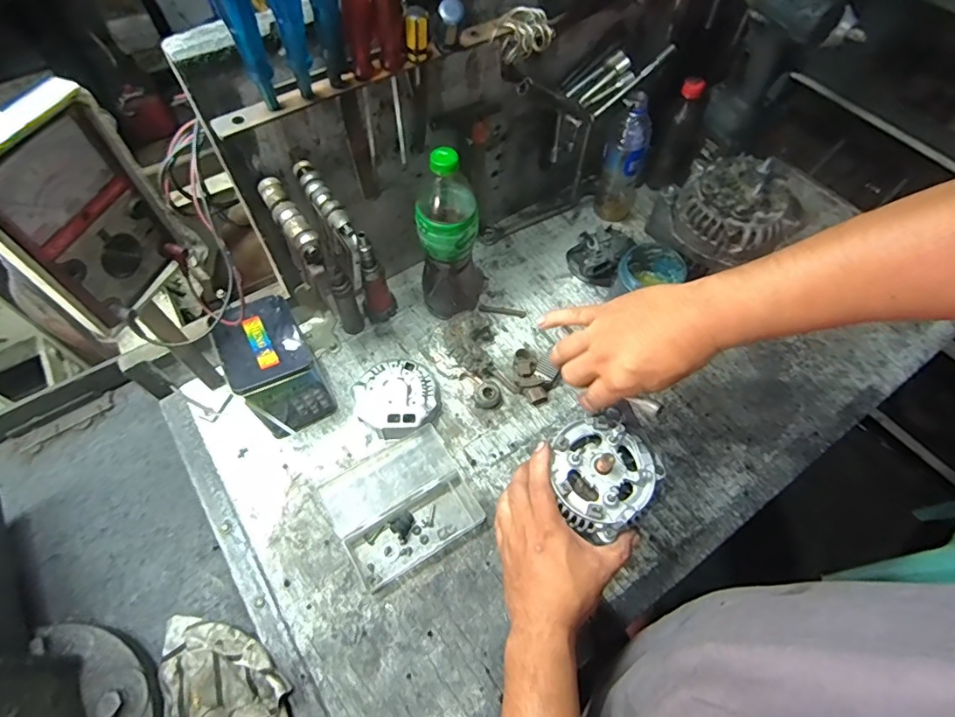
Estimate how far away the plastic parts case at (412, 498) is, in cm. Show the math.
Edges: (344, 545), (464, 475)
Actual span ≈ 17.2 cm
Span in the image = sqrt((464 - 344)^2 + (545 - 475)^2) = 139 px
Focal length ≈ 500 px
Depth = focal length * actual span / span in the image = 500 * 17.2 / 139 = 61.9 cm
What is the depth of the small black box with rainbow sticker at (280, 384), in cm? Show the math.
Edges: (245, 305), (309, 425)
Actual span ≈ 17.5 cm
Span in the image = sqrt((309 - 245)^2 + (425 - 305)^2) = 136 px
Depth = focal length * actual span / span in the image = 500 * 17.5 / 136 = 64.3 cm
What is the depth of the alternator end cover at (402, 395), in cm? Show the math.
Edges: (354, 400), (441, 400)
Actual span ≈ 11.7 cm
Span in the image = 441 - 354 = 87 px
Depth = focal length * actual span / span in the image = 500 * 11.7 / 87 = 67.2 cm
